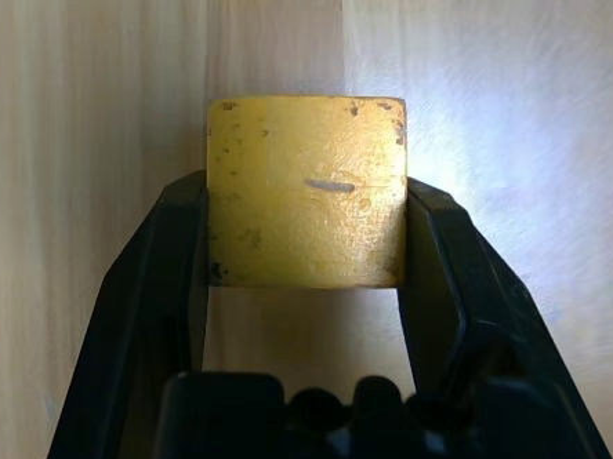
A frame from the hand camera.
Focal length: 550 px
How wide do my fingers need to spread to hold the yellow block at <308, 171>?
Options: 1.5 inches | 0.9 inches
1.5 inches
